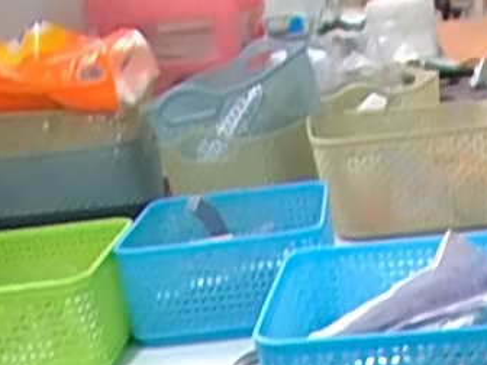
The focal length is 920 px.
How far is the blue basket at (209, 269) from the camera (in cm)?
60.6
